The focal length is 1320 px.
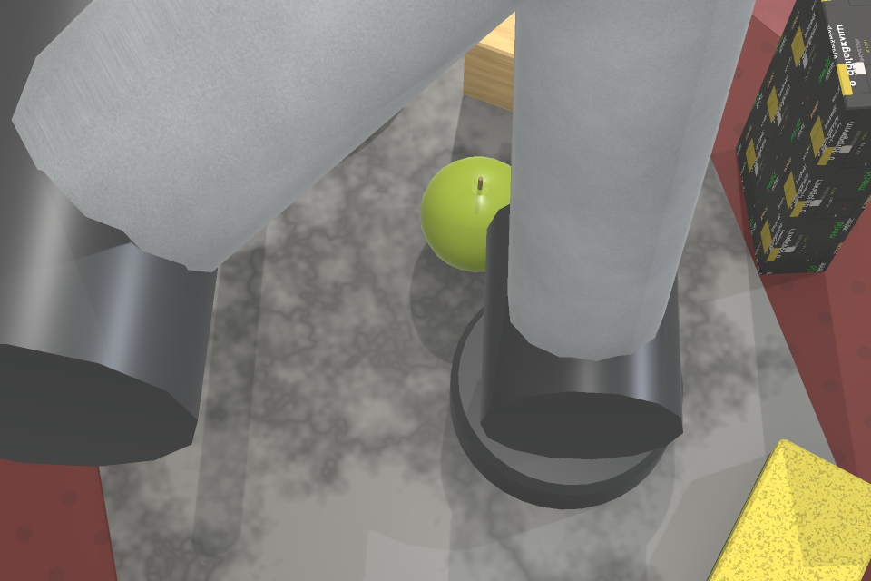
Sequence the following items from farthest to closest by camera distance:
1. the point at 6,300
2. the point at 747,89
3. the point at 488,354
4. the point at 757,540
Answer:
the point at 747,89 > the point at 757,540 > the point at 488,354 > the point at 6,300

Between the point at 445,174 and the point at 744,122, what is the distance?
20.3 centimetres

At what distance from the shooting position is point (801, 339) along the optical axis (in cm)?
74.0

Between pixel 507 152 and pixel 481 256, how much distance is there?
0.323 feet

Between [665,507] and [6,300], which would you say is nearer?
[6,300]

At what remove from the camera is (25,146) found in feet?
1.05

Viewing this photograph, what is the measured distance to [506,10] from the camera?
1.029 feet

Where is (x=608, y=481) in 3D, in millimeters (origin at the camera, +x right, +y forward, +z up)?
(87, 667, -97)

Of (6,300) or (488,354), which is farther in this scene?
(488,354)

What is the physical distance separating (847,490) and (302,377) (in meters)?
0.29

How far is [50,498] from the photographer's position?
0.70 meters

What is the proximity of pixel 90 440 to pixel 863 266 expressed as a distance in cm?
52.9

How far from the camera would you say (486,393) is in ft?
1.98

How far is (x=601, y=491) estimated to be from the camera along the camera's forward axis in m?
0.67

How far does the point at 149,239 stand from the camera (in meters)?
0.32

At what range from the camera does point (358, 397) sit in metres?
0.72

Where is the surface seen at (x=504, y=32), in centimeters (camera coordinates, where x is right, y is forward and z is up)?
(4.0, 75.6, 14.8)

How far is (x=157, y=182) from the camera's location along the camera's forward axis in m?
0.31

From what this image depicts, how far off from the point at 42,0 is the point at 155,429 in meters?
0.12

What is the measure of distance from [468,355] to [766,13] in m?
1.45

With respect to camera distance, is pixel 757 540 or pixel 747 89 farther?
pixel 747 89

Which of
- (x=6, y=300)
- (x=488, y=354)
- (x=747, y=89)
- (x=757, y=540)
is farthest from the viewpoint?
(x=747, y=89)

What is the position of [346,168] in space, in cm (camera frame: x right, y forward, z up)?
(-5.3, 78.2, 7.2)
